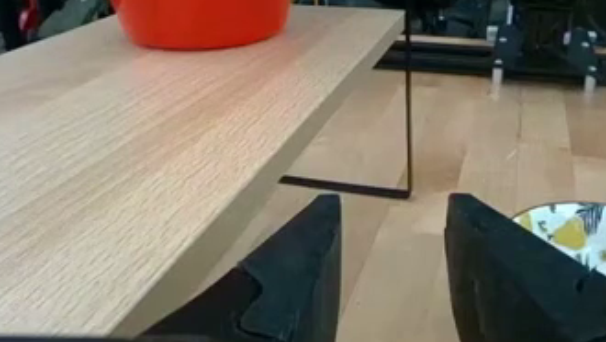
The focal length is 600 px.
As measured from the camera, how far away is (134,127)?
0.810 ft

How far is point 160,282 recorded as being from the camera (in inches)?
6.47

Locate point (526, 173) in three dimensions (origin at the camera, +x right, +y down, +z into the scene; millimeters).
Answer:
(195, 2, 508)

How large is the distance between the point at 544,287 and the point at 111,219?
14.7cm

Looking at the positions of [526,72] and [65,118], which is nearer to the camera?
[65,118]

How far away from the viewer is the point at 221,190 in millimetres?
200

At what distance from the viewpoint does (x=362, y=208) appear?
1.550ft

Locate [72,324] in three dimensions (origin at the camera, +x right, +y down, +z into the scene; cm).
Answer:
(-5.5, 3.6, 14.9)

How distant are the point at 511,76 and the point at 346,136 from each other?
0.276m

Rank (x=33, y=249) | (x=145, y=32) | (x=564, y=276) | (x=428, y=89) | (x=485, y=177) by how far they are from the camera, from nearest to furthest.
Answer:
(x=564, y=276) → (x=33, y=249) → (x=145, y=32) → (x=485, y=177) → (x=428, y=89)

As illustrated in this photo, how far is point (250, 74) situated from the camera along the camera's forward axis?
0.300 meters

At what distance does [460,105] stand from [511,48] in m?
0.154

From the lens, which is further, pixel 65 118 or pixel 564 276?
pixel 65 118

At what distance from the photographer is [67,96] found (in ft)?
0.927

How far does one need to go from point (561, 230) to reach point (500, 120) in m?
0.285

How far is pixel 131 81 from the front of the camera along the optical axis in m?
0.298

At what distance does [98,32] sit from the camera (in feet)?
1.268

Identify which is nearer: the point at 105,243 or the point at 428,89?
the point at 105,243

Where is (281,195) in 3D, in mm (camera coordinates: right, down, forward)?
(-17, 19, 495)

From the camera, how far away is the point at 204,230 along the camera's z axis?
0.182 meters

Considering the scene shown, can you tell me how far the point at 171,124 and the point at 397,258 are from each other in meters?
0.215

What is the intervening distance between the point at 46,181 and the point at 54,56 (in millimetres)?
158

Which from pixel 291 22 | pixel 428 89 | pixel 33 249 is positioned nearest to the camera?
pixel 33 249
